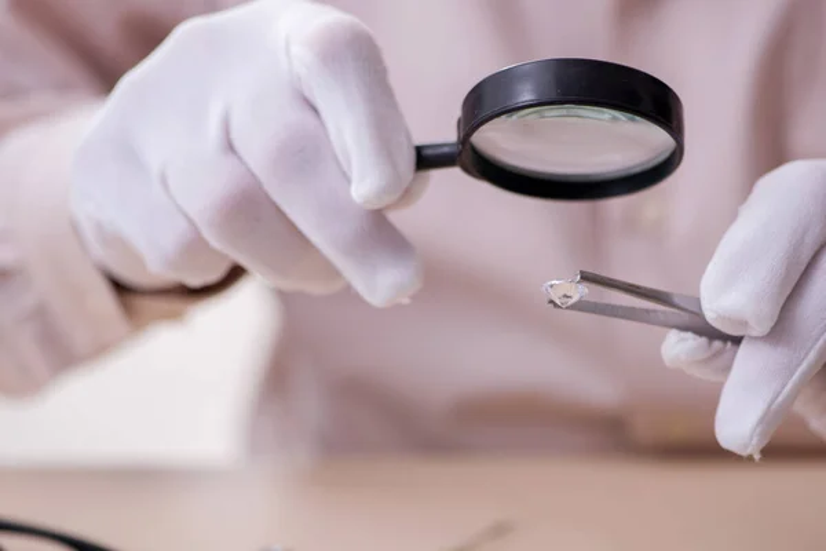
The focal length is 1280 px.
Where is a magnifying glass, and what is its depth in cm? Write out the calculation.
Position in the image: (565, 131)
Edges: (416, 148), (680, 126)
Size in pixels = √((680 - 416)² + (148 - 126)²) = 265 px
Actual size ≈ 7.5 cm
Distance = focal length · actual size / size in pixels = 1280 · 7.5 / 265 = 36.2 cm
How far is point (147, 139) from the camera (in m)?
0.449
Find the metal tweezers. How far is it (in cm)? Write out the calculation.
Position in the image: (664, 318)
Edges: (547, 284), (741, 338)
Size in pixels = √((741 - 547)² + (338 - 284)²) = 201 px
Actual size ≈ 5.8 cm
Distance = focal length · actual size / size in pixels = 1280 · 5.8 / 201 = 36.9 cm
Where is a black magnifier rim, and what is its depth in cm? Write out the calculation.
Position in the image: (569, 91)
Edges: (459, 121), (682, 116)
Size in pixels = √((682 - 459)² + (121 - 116)²) = 223 px
Actual size ≈ 6.0 cm
Distance = focal length · actual size / size in pixels = 1280 · 6.0 / 223 = 34.4 cm
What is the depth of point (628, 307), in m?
0.367
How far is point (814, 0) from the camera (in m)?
0.383
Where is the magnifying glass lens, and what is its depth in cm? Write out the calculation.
Position in the image: (573, 143)
Edges: (471, 141), (675, 146)
Size in pixels = √((675 - 471)² + (146 - 141)²) = 204 px
Actual size ≈ 5.9 cm
Distance = focal length · actual size / size in pixels = 1280 · 5.9 / 204 = 37.0 cm
